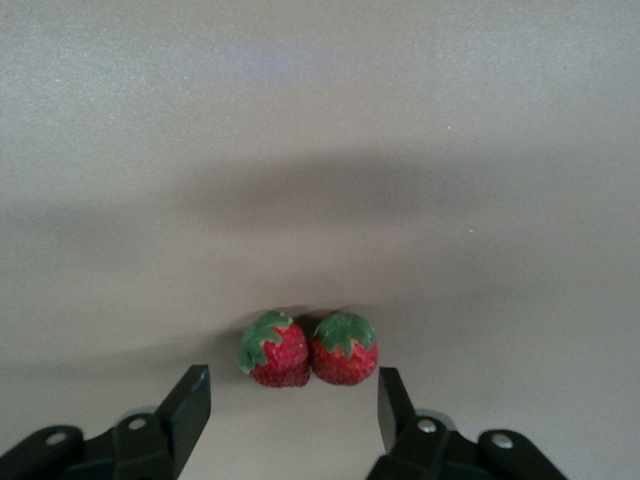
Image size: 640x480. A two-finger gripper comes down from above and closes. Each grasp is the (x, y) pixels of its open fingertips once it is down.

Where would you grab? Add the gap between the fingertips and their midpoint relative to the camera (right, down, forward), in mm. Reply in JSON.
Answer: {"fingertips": [[302, 392], [309, 290]], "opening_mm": 53, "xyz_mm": [-8, 48, 180]}

